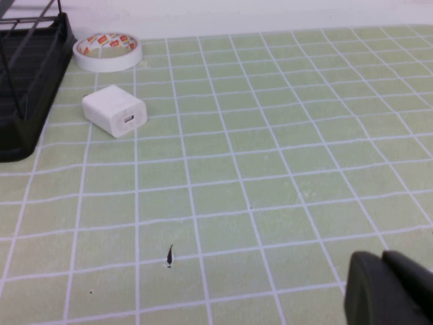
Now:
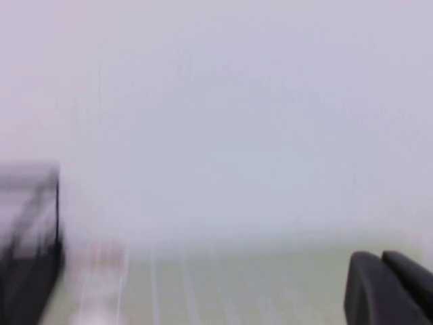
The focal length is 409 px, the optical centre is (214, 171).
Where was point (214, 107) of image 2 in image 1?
out of view
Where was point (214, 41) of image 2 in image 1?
out of view
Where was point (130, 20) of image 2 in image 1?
out of view
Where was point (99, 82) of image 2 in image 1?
out of view
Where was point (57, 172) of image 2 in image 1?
out of view
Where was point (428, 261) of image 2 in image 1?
out of view
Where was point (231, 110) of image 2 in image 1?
out of view
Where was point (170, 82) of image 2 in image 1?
out of view
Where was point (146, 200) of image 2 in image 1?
out of view
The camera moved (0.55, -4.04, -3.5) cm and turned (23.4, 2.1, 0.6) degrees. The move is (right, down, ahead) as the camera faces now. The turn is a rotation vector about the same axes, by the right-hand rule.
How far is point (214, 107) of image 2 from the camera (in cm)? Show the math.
In image 1: out of view, so can't triangulate
Depth by eye: about 65.9 cm
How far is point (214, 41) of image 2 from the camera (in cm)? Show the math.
In image 1: out of view, so can't triangulate
Depth by eye: about 62.7 cm
